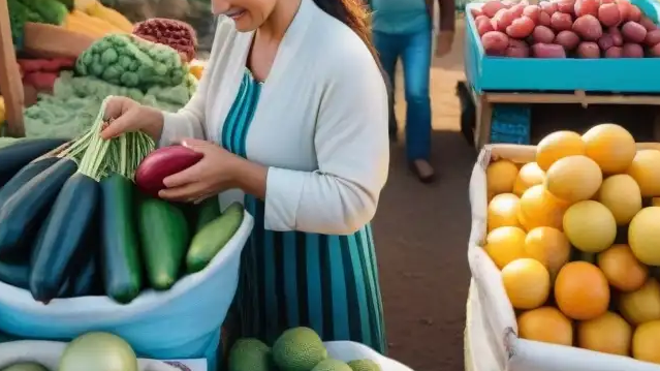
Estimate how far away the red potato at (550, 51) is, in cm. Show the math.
Edges: (530, 50), (565, 50)
Physical size ≈ 18.2 cm
Size in pixels = 565 - 530 = 35 px
Focal length ≈ 780 px
Distance = focal length · physical size / size in pixels = 780 · 18.2 / 35 = 405.6 cm
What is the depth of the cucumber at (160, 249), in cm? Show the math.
Edges: (151, 197), (164, 290)
Physical size ≈ 20.2 cm
Size in pixels = √((164 - 151)² + (290 - 197)²) = 94 px
Distance = focal length · physical size / size in pixels = 780 · 20.2 / 94 = 167.6 cm
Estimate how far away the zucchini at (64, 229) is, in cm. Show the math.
Edges: (89, 176), (36, 298)
Physical size ≈ 27.8 cm
Size in pixels = √((89 - 36)² + (298 - 176)²) = 133 px
Distance = focal length · physical size / size in pixels = 780 · 27.8 / 133 = 163.0 cm
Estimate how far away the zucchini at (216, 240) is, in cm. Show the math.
Edges: (243, 206), (186, 270)
Physical size ≈ 18.4 cm
Size in pixels = √((243 - 186)² + (270 - 206)²) = 86 px
Distance = focal length · physical size / size in pixels = 780 · 18.4 / 86 = 166.9 cm
